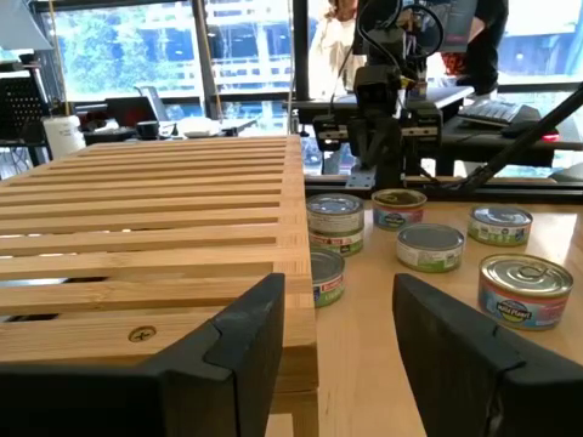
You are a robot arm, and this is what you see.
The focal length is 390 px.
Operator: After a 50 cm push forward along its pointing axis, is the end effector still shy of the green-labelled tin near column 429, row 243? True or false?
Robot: False
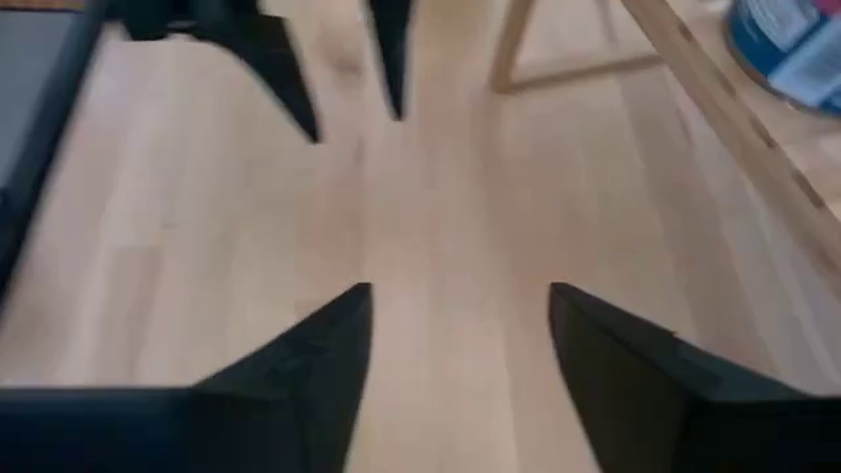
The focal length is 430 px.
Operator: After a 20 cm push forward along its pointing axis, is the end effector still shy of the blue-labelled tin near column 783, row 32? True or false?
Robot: False
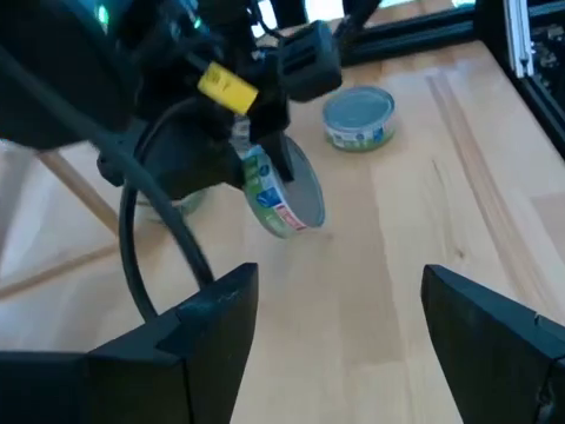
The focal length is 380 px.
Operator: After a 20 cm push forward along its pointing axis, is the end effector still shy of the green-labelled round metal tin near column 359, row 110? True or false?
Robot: True
